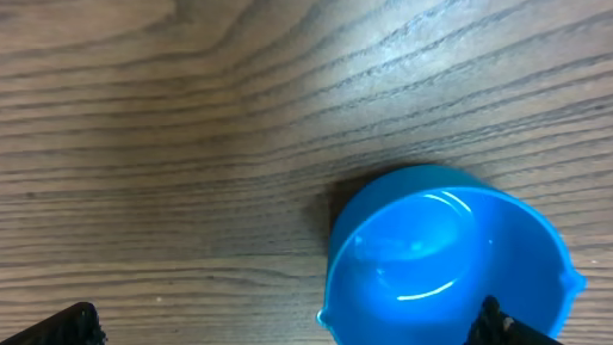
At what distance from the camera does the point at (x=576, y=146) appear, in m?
0.171 meters
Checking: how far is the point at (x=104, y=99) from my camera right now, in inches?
6.7 inches
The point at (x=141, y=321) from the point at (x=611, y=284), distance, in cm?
23.9 centimeters
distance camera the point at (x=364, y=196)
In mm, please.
160 millimeters
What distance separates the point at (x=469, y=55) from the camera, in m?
0.162 meters
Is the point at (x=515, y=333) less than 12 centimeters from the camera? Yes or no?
yes
